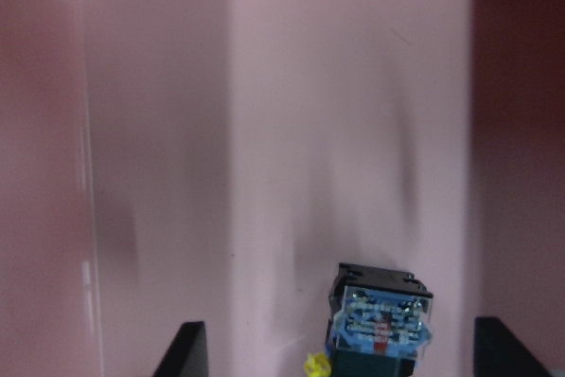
Input: Please state the horizontal and vertical adjustment that aligns the gripper's axis with the glossy pink plastic tray seen at (143, 132). Give it in centimetres. Roughly is fine. Positive means right and up.
Output: -8, 7
